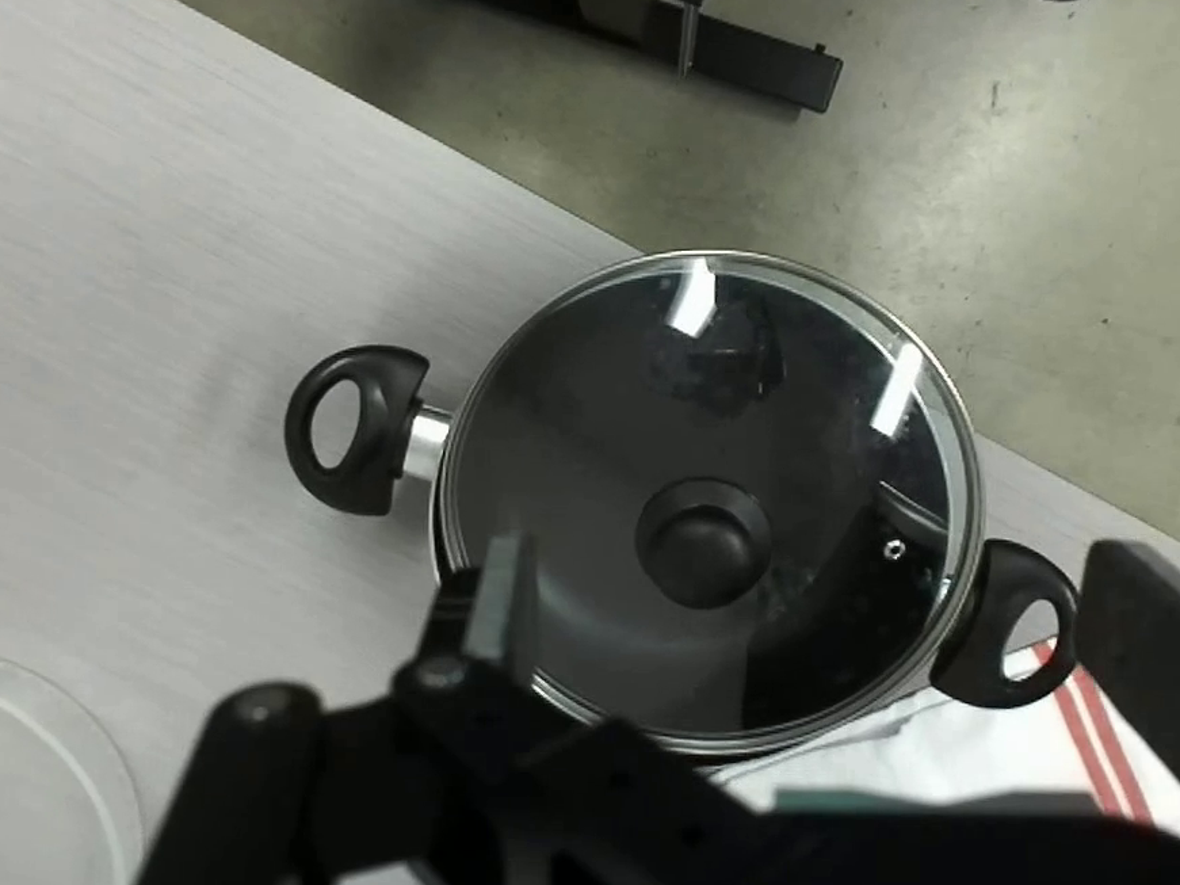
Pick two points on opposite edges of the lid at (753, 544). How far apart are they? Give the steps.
Actual size ≈ 24.2 cm
Edges: (568, 293), (869, 702)
Size in the image = sqrt((869 - 568)^2 + (702 - 293)^2) = 508 px
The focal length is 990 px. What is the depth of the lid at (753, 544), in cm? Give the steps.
Distance from the camera = focal length * actual size / size in the image = 990 * 24.2 / 508 = 47.2 cm
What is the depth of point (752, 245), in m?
1.414
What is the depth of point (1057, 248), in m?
1.404
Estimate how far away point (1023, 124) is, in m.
1.377
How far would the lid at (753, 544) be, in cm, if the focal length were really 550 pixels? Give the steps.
Distance from the camera = focal length * actual size / size in the image = 550 * 24.2 / 508 = 26.2 cm
